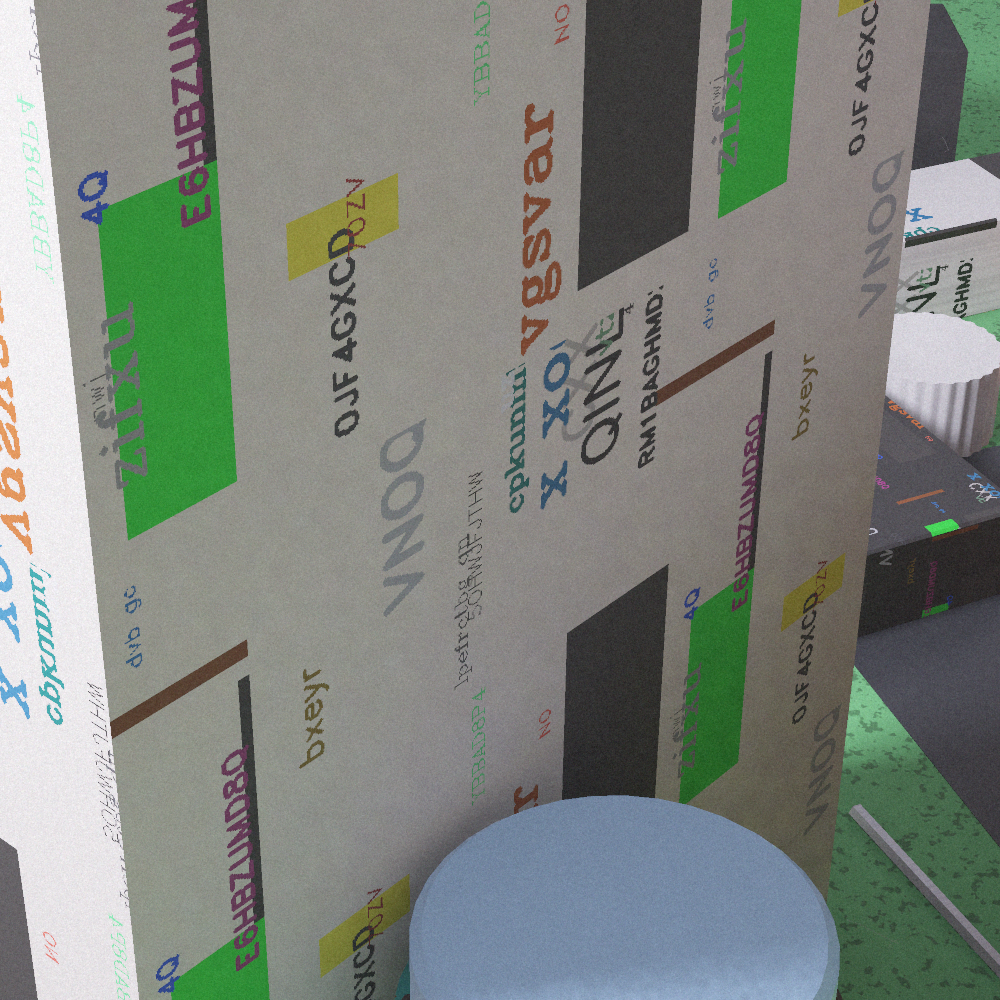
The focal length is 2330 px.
> how far away is the point at [386, 710] from the camera in this shot
A. 11.1 cm
B. 20.3 cm
C. 37.2 cm
C
> Camera-to-point at [817, 536] range?
A. 31.7 cm
B. 46.5 cm
C. 68.2 cm
B
> Which object lies further away from the lens, the point at [184, 55] or the point at [680, 338]?
A. the point at [680, 338]
B. the point at [184, 55]
A
> Report the point-to-point distance between the point at [184, 55] and the point at [850, 719].
A. 133.2 cm
B. 68.9 cm
C. 35.7 cm
C
